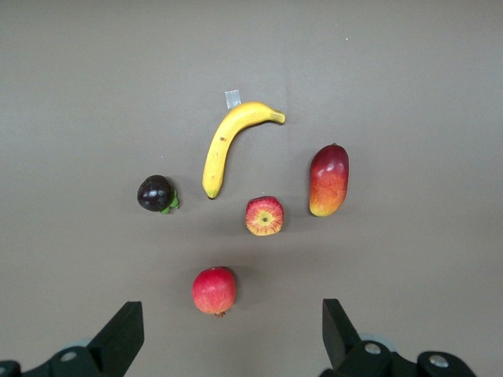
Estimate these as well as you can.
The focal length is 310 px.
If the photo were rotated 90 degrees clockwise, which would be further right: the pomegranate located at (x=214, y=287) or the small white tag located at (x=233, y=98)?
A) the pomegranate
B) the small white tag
B) the small white tag
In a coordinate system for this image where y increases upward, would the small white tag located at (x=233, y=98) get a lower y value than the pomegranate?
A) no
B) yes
A) no
